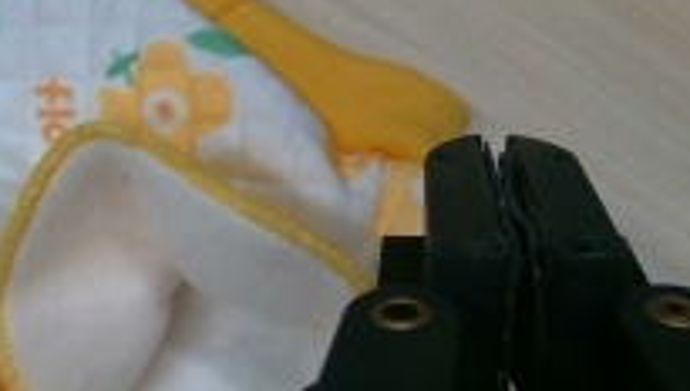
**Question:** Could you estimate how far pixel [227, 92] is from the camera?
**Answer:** Approximately 14.9 cm

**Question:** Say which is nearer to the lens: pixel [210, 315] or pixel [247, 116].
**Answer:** Pixel [210, 315]

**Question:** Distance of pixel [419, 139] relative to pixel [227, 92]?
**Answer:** Approximately 4.0 cm

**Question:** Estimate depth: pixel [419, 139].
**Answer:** Approximately 15.0 cm

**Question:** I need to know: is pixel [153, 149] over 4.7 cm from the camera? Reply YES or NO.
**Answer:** YES

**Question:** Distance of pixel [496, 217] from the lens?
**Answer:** Approximately 8.1 cm

